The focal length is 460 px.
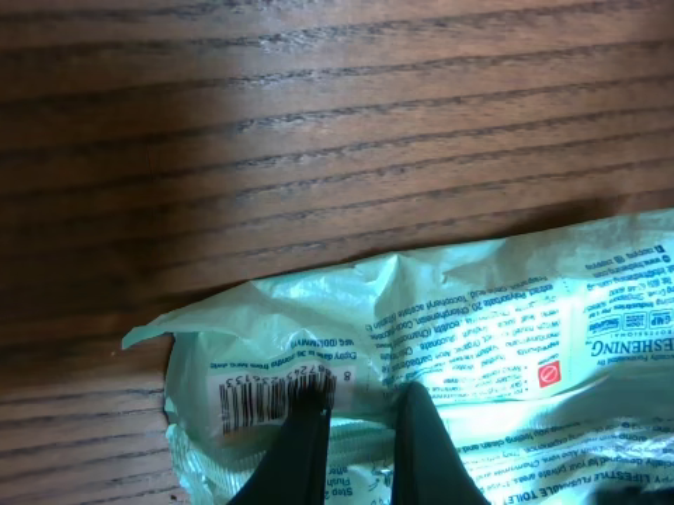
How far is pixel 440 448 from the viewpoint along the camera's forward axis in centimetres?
6.5

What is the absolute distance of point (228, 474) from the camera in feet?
0.288

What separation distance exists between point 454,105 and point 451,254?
3.3cm

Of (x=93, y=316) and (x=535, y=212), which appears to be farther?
(x=535, y=212)

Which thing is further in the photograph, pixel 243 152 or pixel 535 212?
pixel 535 212

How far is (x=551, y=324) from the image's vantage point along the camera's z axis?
95mm

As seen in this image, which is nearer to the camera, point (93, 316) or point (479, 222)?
point (93, 316)

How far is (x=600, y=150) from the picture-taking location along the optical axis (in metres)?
0.117

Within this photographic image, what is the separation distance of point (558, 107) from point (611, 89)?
16mm

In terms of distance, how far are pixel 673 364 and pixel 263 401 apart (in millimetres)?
88

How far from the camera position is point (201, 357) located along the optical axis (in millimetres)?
87

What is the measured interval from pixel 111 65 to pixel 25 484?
8.7 cm

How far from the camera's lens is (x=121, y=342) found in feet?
0.302

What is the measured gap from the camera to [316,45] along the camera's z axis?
8.8cm

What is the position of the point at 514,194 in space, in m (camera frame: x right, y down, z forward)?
(0.044, -0.014, 0.113)

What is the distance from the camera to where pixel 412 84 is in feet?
0.315

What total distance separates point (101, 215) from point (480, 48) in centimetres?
8.5

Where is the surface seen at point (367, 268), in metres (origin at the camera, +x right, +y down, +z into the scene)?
(0.006, 0.004, 0.099)

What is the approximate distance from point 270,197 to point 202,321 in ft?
0.093

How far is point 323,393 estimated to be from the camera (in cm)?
8.9

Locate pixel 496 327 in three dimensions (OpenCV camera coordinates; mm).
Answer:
(32, 15, 93)
